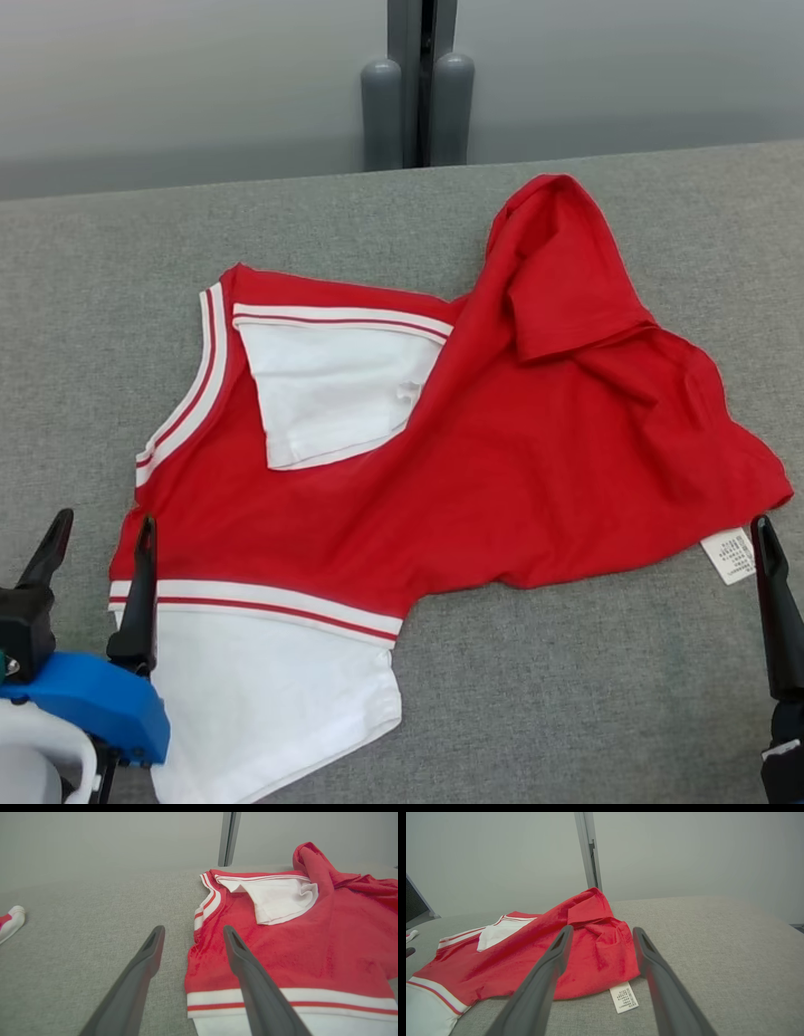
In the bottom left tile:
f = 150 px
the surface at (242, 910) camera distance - 18.9 cm
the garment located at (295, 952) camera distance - 13.5 cm
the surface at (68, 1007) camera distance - 11.4 cm
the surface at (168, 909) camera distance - 20.4 cm
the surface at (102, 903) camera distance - 21.9 cm
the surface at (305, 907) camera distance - 18.6 cm
